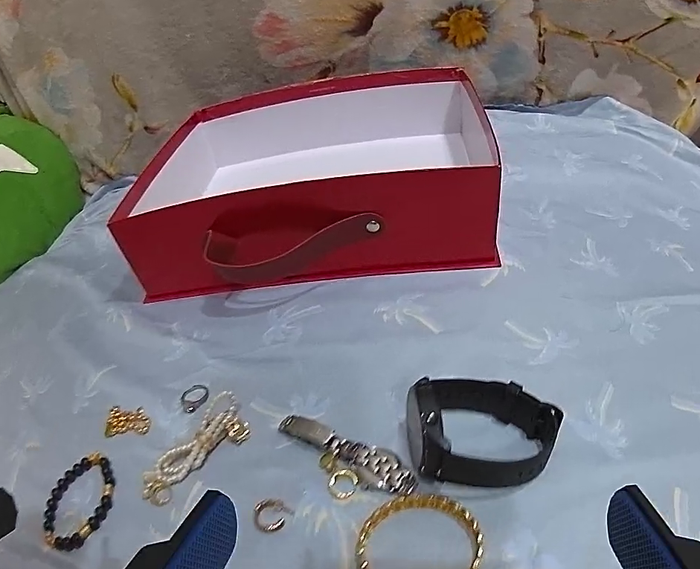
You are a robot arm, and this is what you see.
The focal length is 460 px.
Is the open red box at (317,225) in front of pixel (643,352), as seen from the camera? Yes or no? no
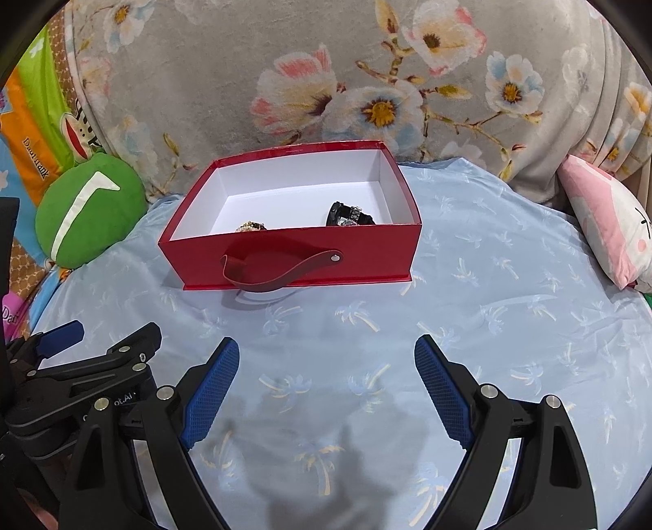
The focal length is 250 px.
Is pixel (139,136) in front of pixel (335,379), as seen from the camera? Yes or no? no
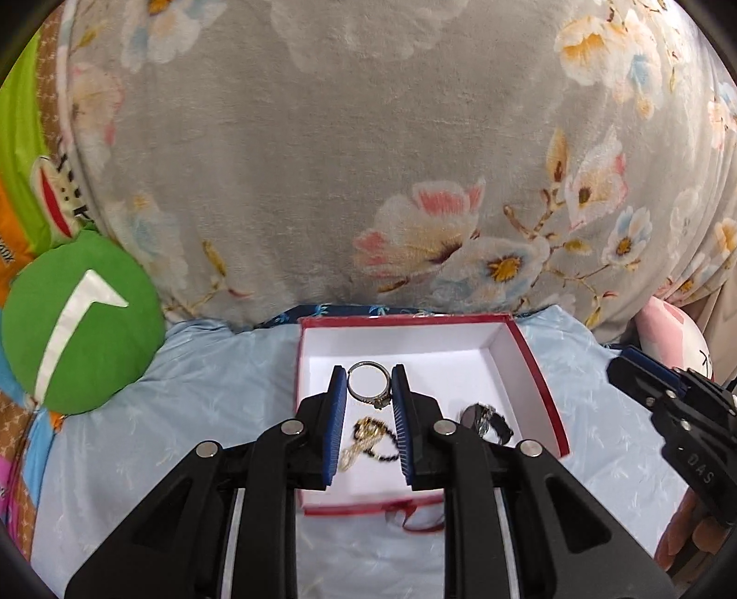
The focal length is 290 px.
Is the pale blue bedsheet at (192,415) in front of the small stone setting at (381,401), as seen from the camera? Yes or no? no
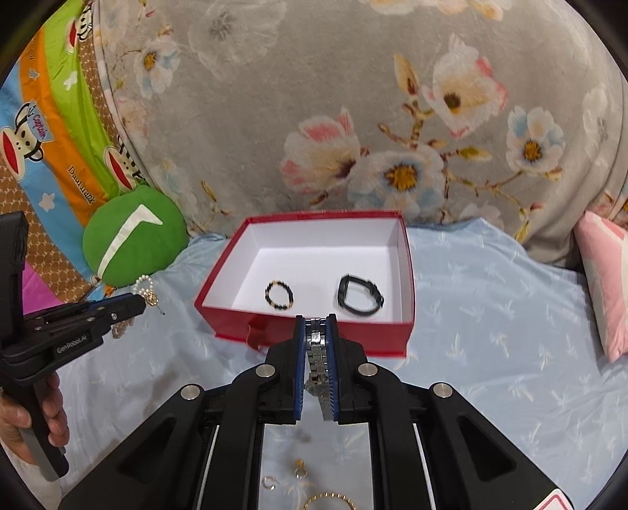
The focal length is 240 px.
Is the silver metal watch at (318,354) in front of pixel (258,232), as seen from the camera? Yes or no? yes
